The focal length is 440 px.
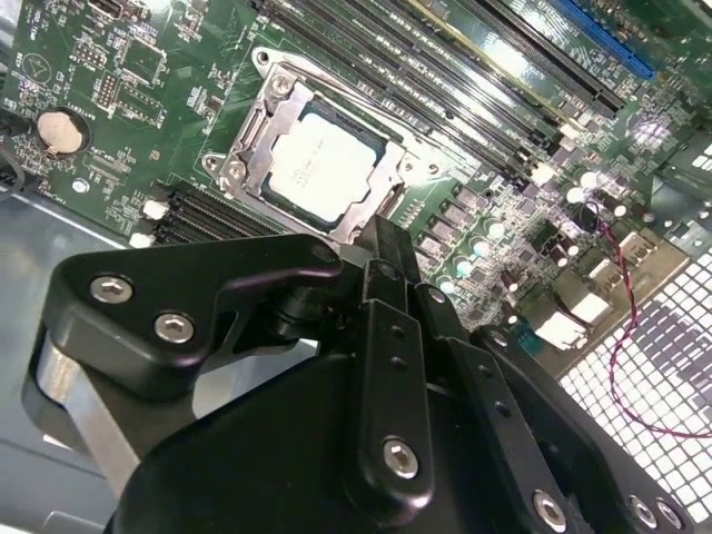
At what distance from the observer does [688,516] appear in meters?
0.08

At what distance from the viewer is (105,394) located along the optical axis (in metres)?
0.07

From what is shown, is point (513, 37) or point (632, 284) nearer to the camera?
point (513, 37)

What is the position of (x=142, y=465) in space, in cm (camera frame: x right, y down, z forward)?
(-2.7, 2.5, 5.5)

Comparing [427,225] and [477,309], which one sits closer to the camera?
[427,225]

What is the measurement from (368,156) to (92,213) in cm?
15.0

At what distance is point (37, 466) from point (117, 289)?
0.30 meters

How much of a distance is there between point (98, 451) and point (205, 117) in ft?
0.58

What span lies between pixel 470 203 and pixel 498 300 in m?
0.07

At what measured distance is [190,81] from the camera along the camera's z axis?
0.20 metres

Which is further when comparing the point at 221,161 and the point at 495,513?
the point at 221,161

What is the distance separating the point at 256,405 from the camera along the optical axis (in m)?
0.07

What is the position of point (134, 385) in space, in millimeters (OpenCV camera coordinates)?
(-34, 19, 67)

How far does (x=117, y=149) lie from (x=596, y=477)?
0.23 meters

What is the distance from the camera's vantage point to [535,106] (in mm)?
204

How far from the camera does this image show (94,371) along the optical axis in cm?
6.8

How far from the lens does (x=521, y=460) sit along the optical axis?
0.238ft

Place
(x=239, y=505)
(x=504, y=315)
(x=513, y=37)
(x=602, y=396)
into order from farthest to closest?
(x=504, y=315), (x=602, y=396), (x=513, y=37), (x=239, y=505)

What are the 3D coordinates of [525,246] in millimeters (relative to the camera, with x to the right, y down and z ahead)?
(94, -10, 241)

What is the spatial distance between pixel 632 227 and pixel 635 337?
0.190 ft

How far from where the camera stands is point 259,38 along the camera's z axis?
0.19 metres

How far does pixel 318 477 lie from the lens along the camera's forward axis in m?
0.06

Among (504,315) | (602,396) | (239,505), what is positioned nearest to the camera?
(239,505)
